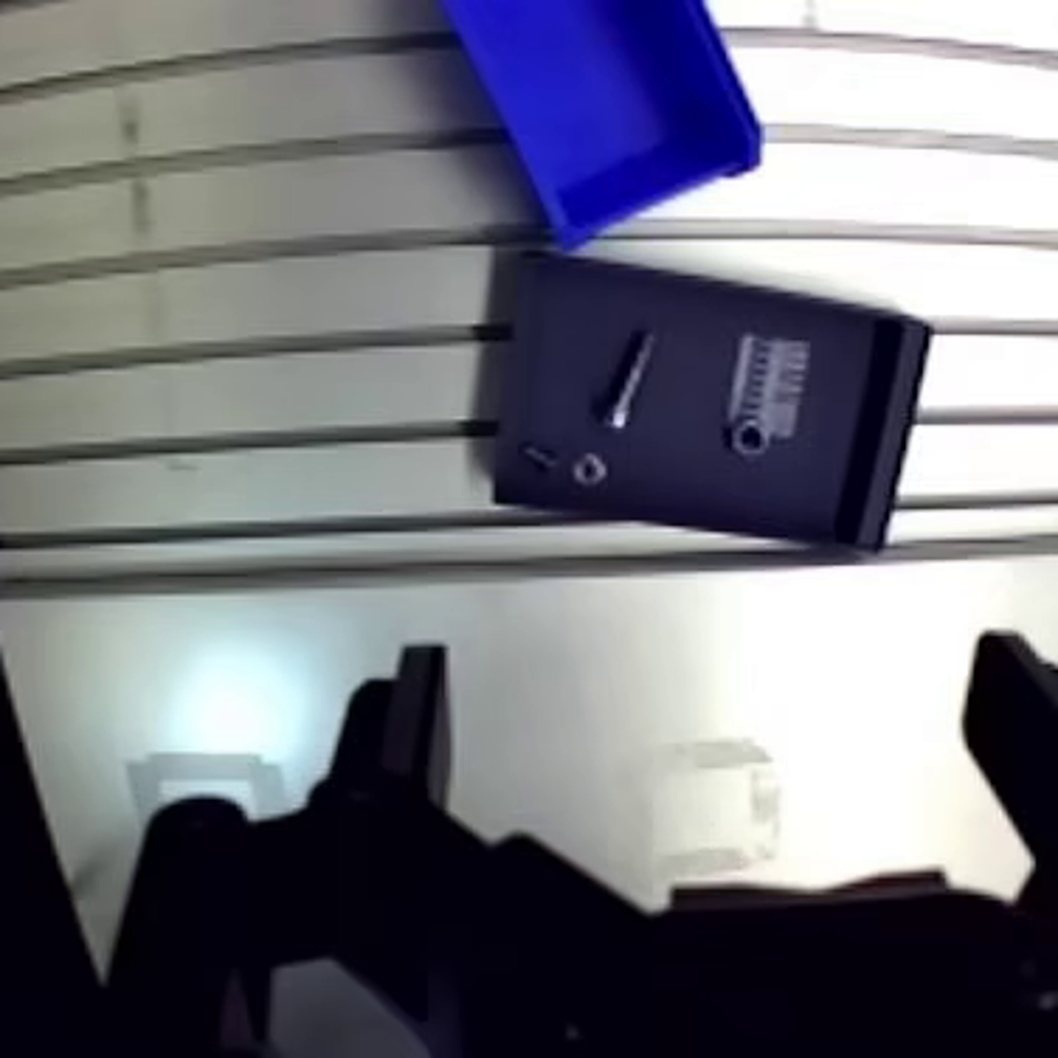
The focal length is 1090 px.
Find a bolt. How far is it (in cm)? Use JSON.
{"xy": [623, 375], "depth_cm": 53.8}
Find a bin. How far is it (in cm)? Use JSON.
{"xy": [606, 102], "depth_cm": 49.8}
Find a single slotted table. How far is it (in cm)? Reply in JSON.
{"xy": [181, 279], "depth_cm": 52.6}
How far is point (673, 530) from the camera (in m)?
0.552
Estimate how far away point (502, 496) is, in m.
0.544
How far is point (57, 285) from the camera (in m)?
0.524
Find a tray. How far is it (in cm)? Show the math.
Pixel: (876, 423)
Edge pixels: (503, 373), (908, 438)
Apparent size = √((908 - 503)² + (438 - 373)²) = 410 px
Physical size ≈ 21.1 cm
Distance = focal length × physical size / apparent size = 1090 × 21.1 / 410 = 56.1 cm
